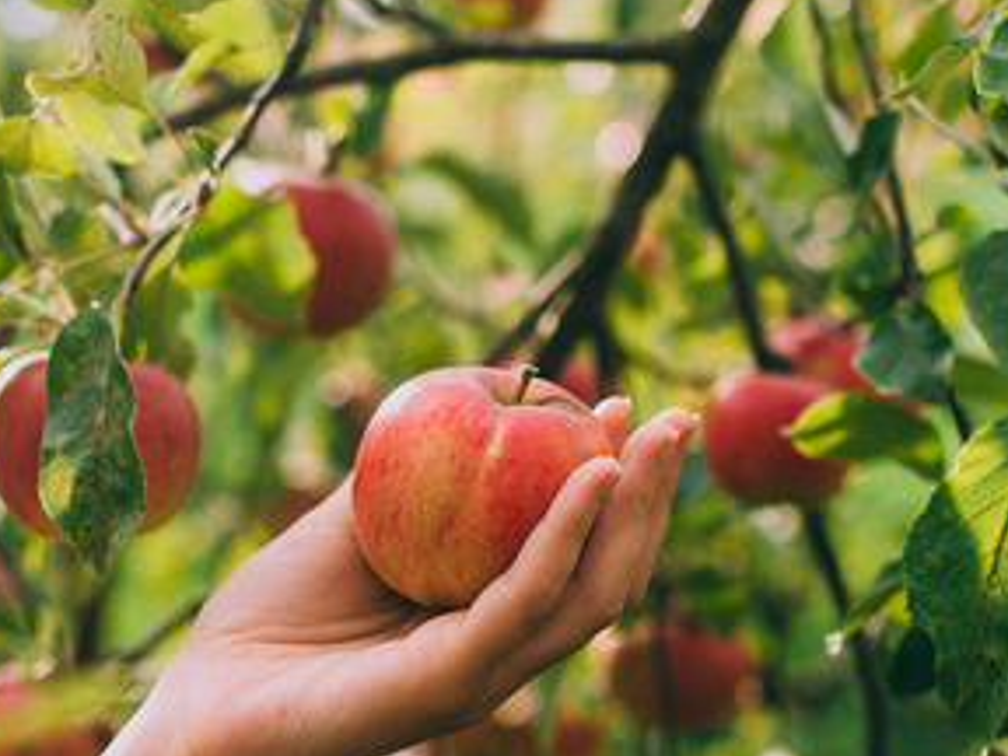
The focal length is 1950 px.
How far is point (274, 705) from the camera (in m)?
0.542
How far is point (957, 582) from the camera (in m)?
0.524
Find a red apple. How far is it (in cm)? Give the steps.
Pixel: (463, 477)
Edges: (372, 568), (554, 386)
Apparent size = √((554 − 372)² + (568 − 386)²) = 257 px
True size ≈ 7.7 cm
Depth = focal length × true size / apparent size = 1950 × 7.7 / 257 = 58.4 cm
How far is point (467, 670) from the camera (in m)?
0.529
